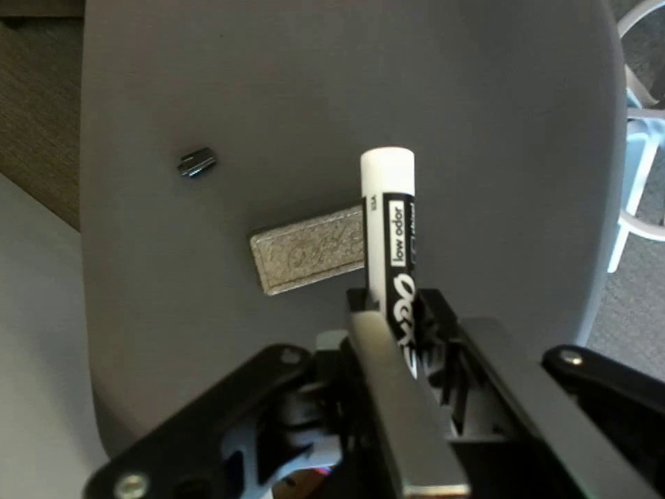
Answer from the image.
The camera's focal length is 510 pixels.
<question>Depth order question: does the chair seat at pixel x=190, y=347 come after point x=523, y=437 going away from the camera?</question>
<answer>Yes</answer>
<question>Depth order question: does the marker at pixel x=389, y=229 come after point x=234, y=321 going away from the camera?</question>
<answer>No</answer>
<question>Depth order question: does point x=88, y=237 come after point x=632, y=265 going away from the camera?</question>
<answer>No</answer>
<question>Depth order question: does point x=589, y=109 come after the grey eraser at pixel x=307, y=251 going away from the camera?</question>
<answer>Yes</answer>
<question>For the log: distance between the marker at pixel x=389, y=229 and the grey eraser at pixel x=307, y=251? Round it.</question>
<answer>My estimate is 24 centimeters.</answer>
